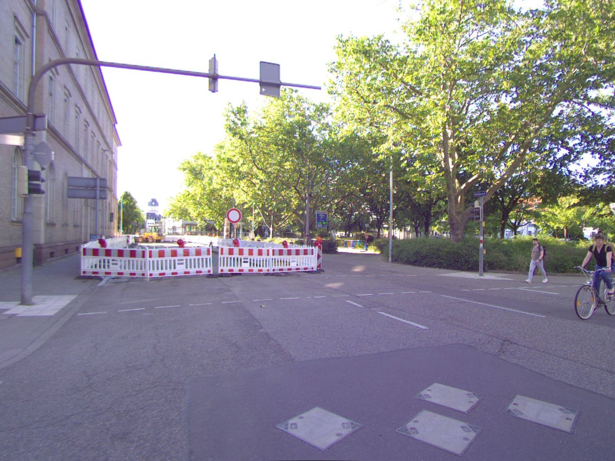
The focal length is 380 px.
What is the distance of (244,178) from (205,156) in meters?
33.9

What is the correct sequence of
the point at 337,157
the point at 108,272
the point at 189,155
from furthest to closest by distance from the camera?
the point at 189,155
the point at 337,157
the point at 108,272

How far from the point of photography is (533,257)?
1451 cm

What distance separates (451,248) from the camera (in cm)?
1833

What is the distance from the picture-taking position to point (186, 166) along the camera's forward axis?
74.6m

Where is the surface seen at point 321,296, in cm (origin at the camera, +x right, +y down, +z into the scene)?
(36, 160, 953)

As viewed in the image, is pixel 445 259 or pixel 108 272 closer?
pixel 108 272

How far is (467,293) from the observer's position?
1010cm

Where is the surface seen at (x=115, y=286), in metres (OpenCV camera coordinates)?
(-5.80, 1.63, 11.56)

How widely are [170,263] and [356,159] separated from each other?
18236 millimetres

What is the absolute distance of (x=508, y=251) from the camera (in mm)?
18429

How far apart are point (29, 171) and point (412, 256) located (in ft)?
56.6

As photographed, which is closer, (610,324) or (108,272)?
(610,324)

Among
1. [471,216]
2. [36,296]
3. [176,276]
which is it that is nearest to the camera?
[36,296]

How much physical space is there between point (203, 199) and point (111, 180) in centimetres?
1958

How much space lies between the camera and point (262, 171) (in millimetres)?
33337

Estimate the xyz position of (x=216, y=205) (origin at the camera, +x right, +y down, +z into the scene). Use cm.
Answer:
(-1748, -465, 7326)

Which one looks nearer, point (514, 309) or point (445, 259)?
point (514, 309)

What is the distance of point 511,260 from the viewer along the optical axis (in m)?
17.0

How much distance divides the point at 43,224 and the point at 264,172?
1842 centimetres

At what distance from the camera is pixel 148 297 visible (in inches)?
368

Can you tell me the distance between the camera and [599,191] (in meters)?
22.0

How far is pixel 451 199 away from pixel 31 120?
17.5 metres
